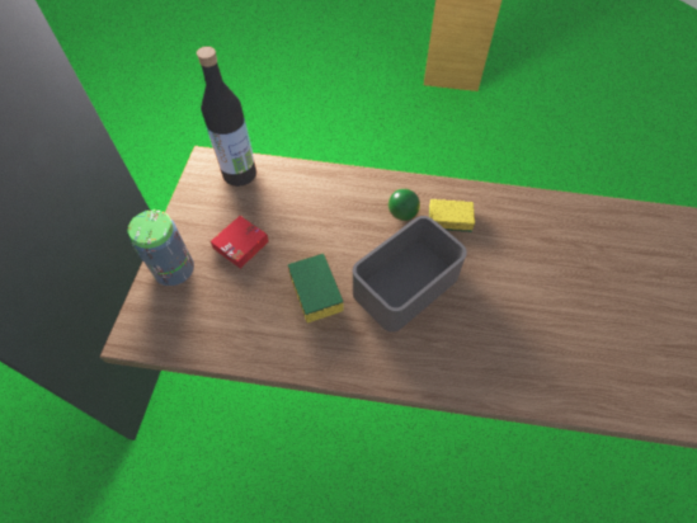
The nearer to the camera, of the sponge near column 452, row 215 and the spot at pixel column 640, row 451, is the sponge near column 452, row 215.
Seen from the camera, the spot at pixel column 215, row 221 lies at a depth of 1034 mm.
As the crow flies, the spot at pixel column 640, row 451 to the sponge near column 452, row 215 is 1068 mm.
The scene depth at the jar near column 160, row 248 is 851 mm.
The distance from the jar near column 160, row 248 to the spot at pixel column 669, row 375 is 909 mm.
The ball near column 404, row 205 sits 981 mm from the camera.
